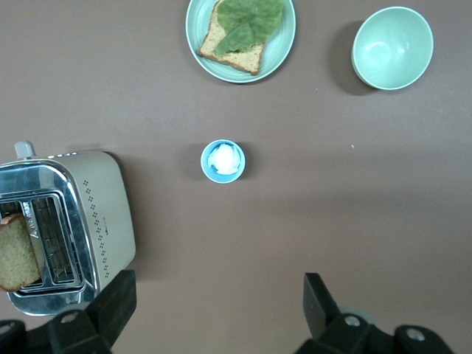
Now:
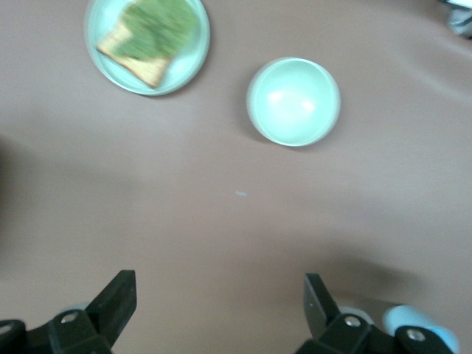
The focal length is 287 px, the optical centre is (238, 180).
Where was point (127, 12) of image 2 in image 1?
[218, 12]
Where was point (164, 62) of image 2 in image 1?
[260, 48]
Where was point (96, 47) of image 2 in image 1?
[198, 52]
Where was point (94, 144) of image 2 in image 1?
[212, 140]
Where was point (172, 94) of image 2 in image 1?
[271, 74]
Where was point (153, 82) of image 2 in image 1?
[254, 69]
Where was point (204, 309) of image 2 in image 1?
[343, 256]
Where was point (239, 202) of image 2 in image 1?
[353, 154]
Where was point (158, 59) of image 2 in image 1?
[255, 46]
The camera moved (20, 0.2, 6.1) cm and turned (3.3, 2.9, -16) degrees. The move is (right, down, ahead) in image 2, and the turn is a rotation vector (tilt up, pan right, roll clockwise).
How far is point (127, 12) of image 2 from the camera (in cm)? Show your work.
Same point in image 1: (218, 12)
Lens distortion: small
Corrected for the turn = (218, 12) rotated by (-3.3, -2.9, 16) degrees = (248, 32)
Disparity in x = 248 - 127 = 121 px
Pixels from centre = 248 - 238 = 10 px
Depth = (focal length * move right - pixels from centre * move ahead) / disparity = (287 * 20 - 10 * 6.1) / 121 = (5740 - 61) / 121 = 5679 / 121 = 46.9 cm
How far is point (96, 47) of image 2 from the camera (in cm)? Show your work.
Same point in image 1: (198, 52)
Lens distortion: small
Corrected for the turn = (198, 52) rotated by (-3.3, -2.9, 16) degrees = (218, 63)
Disparity in x = 218 - 96 = 122 px
Pixels from centre = 218 - 238 = -20 px
Depth = (focal length * move right - pixels from centre * move ahead) / disparity = (287 * 20 - (-20) * 6.1) / 122 = (5740 - (-122)) / 122 = 5862 / 122 = 48.0 cm
